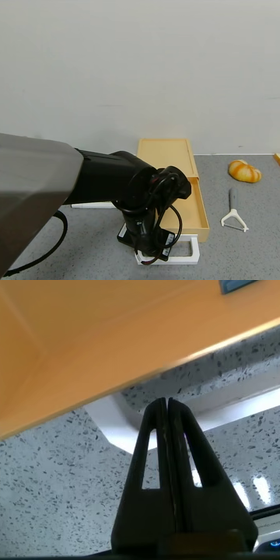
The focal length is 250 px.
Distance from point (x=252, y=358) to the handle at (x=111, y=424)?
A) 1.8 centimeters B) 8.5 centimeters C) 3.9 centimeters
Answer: B) 8.5 centimeters
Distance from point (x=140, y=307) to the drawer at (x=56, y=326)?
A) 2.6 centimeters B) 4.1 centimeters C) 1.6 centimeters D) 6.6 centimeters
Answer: B) 4.1 centimeters
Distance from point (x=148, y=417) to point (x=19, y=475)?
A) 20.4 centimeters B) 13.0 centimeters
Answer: B) 13.0 centimeters
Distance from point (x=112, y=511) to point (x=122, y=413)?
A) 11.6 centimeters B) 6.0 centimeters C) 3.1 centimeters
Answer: A) 11.6 centimeters
